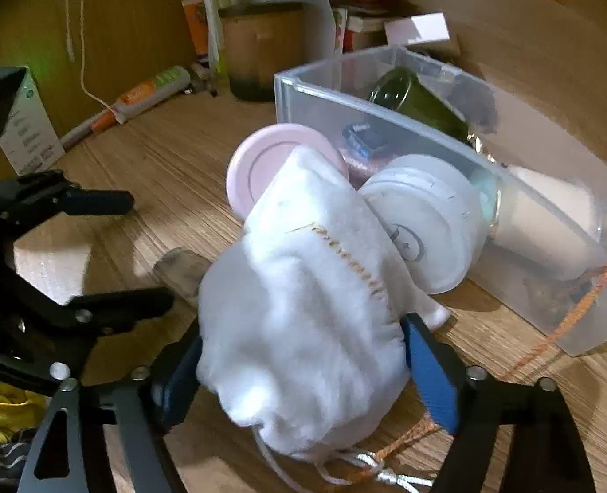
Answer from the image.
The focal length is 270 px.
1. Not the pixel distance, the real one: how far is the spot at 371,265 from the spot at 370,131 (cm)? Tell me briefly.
It comes to 7.0 cm.
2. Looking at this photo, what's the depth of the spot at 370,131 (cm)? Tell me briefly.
12.3 cm, roughly.
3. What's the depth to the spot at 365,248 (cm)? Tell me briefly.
Roughly 9.8 cm from the viewpoint.
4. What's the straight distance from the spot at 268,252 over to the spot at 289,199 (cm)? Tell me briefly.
I'd say 2.3 cm.
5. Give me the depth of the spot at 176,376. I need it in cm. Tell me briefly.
Roughly 7.1 cm from the viewpoint.
